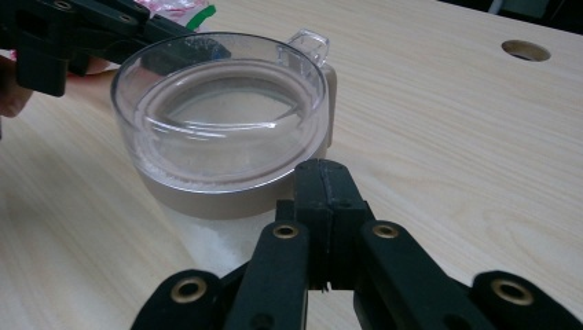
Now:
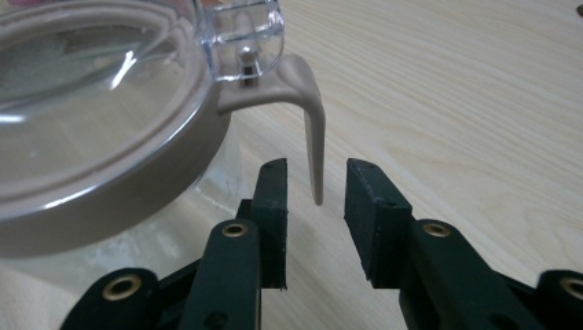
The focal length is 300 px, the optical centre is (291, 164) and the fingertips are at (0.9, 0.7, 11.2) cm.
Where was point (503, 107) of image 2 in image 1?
[457, 131]
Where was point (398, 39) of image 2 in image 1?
[367, 79]
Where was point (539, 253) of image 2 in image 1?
[496, 243]
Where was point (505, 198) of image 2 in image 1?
[467, 204]
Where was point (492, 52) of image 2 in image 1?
[443, 85]
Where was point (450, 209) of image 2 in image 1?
[427, 217]
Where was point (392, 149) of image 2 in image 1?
[376, 172]
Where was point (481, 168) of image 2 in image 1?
[447, 181]
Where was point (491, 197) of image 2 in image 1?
[457, 204]
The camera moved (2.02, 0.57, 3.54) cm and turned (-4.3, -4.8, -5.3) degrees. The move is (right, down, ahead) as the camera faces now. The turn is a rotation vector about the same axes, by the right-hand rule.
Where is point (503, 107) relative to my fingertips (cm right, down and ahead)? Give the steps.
Same point in image 1: (457, 131)
Lens distortion: small
Without the rotation = (457, 131) rotated by (4.3, 4.8, 5.3) degrees = (497, 123)
Shift in y = 123 − 107 = 16 px
Pixels from centre = 123 − 164 = -41 px
Depth = (focal length × move down − pixels from centre × move ahead) ÷ shift = (300 × 0.57 − (-41) × 3.54) ÷ 16 = (171 − (-145.14)) ÷ 16 = 316.14 ÷ 16 = 19.8 cm
Right of the camera ≈ 14.2 cm
Down from the camera ≈ -3.8 cm
Offset = (right, down, depth) − fingertips = (14.2, -3.8, 19.8) − (0.9, 0.7, 11.2) = (13.3, -4.5, 8.6) cm
Is that point where the fingertips would close? no
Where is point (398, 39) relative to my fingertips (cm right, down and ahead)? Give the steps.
Same point in image 1: (367, 79)
Lens distortion: small, but the point shifts too little to triangulate reliably
Depth ≈ 25.0 cm
Right of the camera = (x − centre x) × depth ÷ focal length = (398 − 291) × 25.0 ÷ 300 = 8.9 cm
Down from the camera = (y − centre y) × depth ÷ focal length = (39 − 164) × 25.0 ÷ 300 = -10.4 cm
Offset = (right, down, depth) − fingertips = (8.9, -10.4, 25.0) − (0.9, 0.7, 11.2) = (8.0, -11.1, 13.8) cm
Is that point where the fingertips would close? no
